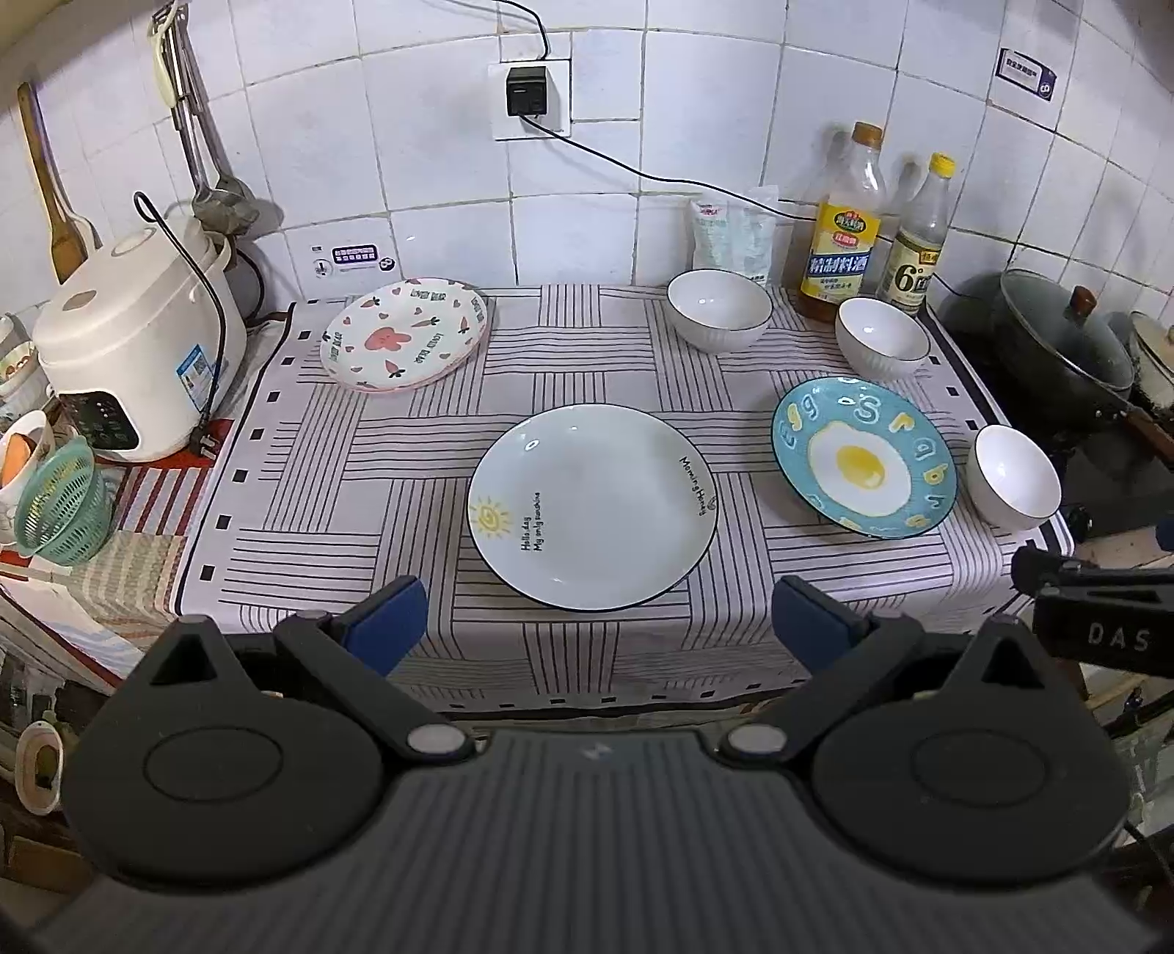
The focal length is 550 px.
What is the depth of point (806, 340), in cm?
63.0
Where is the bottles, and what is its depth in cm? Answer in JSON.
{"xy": [915, 255], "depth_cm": 56.6}
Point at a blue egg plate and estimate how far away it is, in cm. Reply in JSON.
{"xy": [863, 456], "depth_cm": 50.8}
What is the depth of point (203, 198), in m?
0.47
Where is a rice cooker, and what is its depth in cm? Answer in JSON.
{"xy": [139, 352], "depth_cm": 40.7}
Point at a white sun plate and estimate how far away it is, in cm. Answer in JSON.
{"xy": [591, 505], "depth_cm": 47.2}
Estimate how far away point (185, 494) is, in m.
0.48
